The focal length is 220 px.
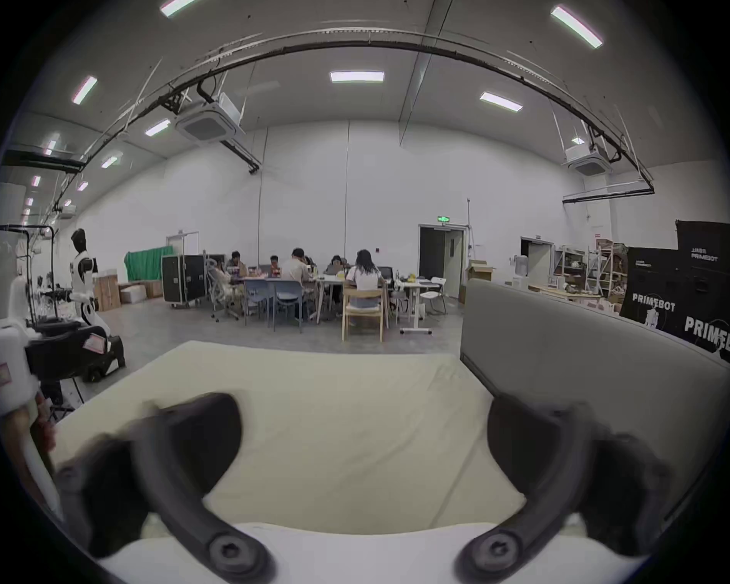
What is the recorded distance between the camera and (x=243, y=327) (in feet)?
10.692

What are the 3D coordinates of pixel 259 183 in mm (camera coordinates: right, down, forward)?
(-3152, -3257, 5528)

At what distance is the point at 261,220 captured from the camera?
5.698 metres

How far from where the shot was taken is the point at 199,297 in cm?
462.5

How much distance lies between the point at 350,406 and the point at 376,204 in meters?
5.696

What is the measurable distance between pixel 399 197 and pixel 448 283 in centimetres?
315.1

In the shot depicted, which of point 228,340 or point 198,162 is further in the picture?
point 198,162

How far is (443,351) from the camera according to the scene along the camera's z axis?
257.8 cm

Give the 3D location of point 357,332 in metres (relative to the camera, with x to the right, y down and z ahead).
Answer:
(-0.109, 0.621, 3.312)

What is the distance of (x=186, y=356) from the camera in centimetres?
108.9

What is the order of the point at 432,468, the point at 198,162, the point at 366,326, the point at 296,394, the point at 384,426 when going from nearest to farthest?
the point at 432,468
the point at 384,426
the point at 296,394
the point at 366,326
the point at 198,162

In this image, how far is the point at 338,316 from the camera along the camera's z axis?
13.776 ft

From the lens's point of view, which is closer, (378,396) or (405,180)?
(378,396)

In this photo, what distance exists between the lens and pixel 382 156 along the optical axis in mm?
5522

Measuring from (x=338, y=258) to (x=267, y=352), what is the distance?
3656mm

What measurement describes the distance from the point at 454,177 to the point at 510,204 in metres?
2.138

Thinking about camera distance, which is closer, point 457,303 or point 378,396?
point 378,396

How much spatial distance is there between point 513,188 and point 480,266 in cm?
325.0

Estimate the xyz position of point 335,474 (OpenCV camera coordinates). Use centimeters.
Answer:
(-8.4, 53.0, 48.8)

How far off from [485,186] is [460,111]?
96.57 inches

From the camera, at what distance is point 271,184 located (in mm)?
5555

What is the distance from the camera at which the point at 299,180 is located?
5564mm

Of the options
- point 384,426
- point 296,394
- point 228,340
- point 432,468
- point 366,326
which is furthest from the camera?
point 366,326
